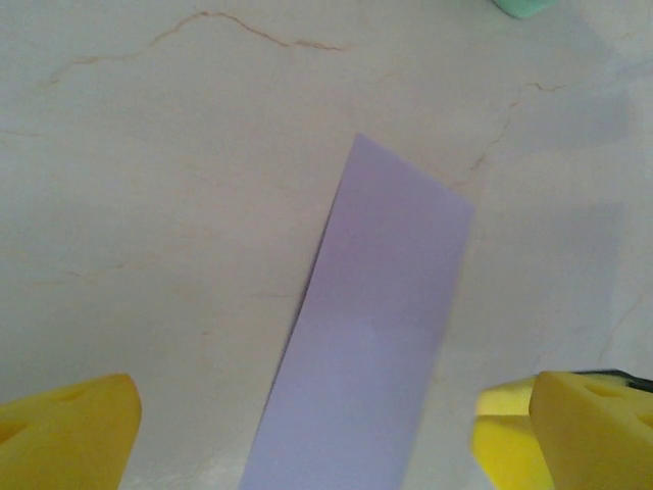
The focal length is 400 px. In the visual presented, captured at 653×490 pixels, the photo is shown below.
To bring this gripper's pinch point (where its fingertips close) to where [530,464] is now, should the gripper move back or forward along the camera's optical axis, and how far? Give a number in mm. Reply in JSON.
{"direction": "forward", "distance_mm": 39}

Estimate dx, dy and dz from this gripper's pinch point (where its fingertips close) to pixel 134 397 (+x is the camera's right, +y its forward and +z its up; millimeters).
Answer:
(-47, 1, -1)

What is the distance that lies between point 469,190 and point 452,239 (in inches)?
1.41

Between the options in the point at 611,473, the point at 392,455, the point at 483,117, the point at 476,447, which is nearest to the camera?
the point at 611,473

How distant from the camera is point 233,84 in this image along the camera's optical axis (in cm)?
16.7

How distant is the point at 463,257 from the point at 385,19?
147 mm

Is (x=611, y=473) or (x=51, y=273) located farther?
(x=51, y=273)

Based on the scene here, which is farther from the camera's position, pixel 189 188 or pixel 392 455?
pixel 392 455

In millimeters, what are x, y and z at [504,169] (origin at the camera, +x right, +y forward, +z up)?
(125, 281, 52)

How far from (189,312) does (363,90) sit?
138mm

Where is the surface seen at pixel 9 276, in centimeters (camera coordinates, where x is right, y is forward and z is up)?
(-10.1, 12.6, -1.0)

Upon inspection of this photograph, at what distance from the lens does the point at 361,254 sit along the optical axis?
20.8cm

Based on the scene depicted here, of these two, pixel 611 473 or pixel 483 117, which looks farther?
pixel 483 117

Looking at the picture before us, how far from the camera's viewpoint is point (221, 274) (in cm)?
16.6

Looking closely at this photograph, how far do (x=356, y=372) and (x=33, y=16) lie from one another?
0.640ft

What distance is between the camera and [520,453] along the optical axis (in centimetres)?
13.7

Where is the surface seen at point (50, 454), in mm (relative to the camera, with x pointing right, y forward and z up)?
(-47, 67, -35)

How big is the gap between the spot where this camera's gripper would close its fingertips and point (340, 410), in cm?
12.0

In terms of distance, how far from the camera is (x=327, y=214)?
0.641 feet

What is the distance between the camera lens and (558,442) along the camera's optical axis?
8.4 centimetres

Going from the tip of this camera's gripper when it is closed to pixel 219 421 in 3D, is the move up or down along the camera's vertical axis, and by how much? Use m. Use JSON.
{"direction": "down", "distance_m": 0.039}

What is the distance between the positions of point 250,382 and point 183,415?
0.030m

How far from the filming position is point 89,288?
5.47 inches

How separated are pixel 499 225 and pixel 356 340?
0.141 meters

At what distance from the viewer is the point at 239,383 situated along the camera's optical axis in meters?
0.172

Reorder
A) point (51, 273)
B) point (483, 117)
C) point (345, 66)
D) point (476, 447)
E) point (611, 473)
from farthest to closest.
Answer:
point (483, 117)
point (345, 66)
point (476, 447)
point (51, 273)
point (611, 473)

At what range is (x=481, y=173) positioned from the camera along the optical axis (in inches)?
10.44
